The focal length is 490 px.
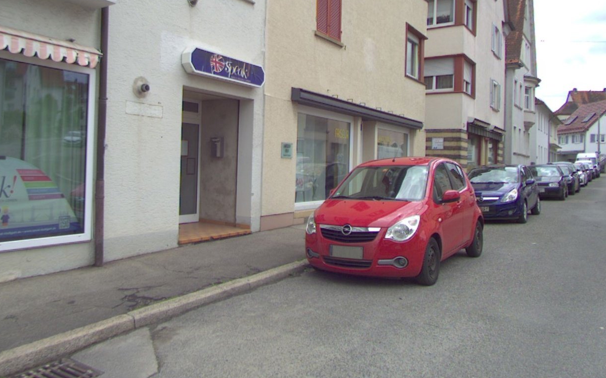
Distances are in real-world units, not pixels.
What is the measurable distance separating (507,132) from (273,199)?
2835 centimetres

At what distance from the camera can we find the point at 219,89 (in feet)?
26.9

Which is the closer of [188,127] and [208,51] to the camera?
[208,51]

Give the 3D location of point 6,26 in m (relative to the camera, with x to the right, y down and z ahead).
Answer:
(-3.18, -1.67, 4.79)

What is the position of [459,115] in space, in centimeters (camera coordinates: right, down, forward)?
(674, -316, 2255)

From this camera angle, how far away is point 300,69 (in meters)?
10.4

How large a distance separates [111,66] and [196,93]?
327cm

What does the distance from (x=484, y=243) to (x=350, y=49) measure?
5.60m

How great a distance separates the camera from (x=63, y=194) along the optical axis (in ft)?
19.0

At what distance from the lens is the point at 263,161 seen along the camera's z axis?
9415 millimetres

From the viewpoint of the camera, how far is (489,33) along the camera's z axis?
26197 mm

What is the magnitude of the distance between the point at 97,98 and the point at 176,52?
65.4 inches

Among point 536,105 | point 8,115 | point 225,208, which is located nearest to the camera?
point 8,115

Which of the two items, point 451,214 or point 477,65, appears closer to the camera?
point 451,214

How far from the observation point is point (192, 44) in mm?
7430

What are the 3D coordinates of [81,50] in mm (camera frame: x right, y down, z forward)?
(-2671, -1615, 5536)

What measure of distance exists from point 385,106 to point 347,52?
276cm

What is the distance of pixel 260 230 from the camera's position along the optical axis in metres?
9.41

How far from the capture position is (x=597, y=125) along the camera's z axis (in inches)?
2902

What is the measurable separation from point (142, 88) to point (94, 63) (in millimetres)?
786

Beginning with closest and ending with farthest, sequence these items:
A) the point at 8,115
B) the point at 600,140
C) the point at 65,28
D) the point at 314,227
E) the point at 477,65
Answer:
the point at 8,115 < the point at 65,28 < the point at 314,227 < the point at 477,65 < the point at 600,140

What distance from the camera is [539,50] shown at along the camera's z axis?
40.2 meters

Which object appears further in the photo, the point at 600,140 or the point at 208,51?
the point at 600,140
